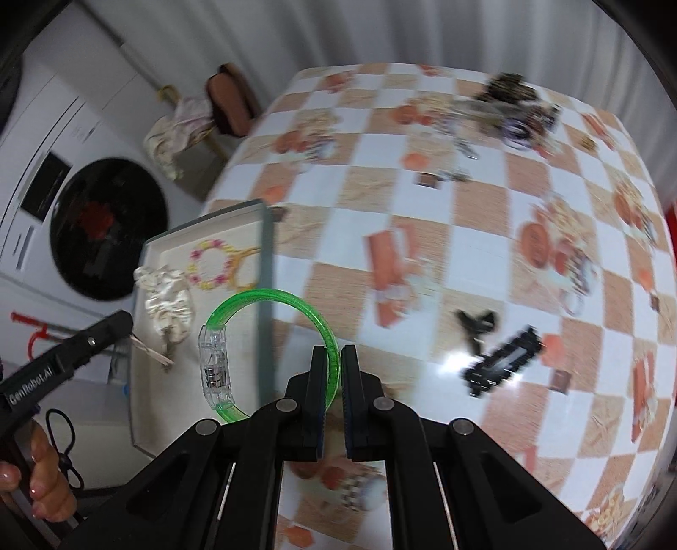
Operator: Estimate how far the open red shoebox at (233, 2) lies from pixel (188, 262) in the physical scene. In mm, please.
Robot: There isn't an open red shoebox in this view.
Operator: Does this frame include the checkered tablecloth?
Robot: Yep.
